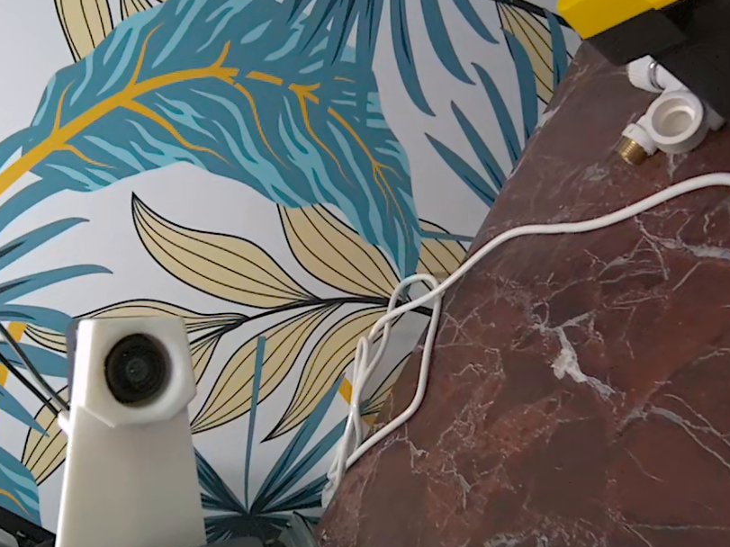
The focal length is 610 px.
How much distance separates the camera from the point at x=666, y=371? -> 15.7 inches.
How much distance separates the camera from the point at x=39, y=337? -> 23.2 inches.
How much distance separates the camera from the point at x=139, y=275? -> 24.6 inches.
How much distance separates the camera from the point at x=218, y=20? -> 25.4 inches.
